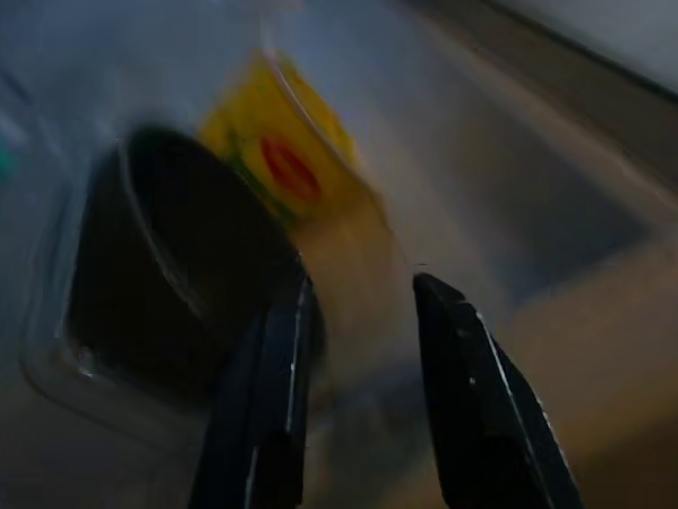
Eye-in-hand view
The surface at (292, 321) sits 8.2 cm from the camera.
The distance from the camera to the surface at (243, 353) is 7.6 cm.
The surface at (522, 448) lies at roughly 6.4 cm from the camera.
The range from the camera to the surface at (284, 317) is 8.2 cm.
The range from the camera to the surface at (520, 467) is 6.3 cm.
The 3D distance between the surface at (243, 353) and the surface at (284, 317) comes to 1.0 cm.
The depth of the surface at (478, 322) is 8.3 cm.
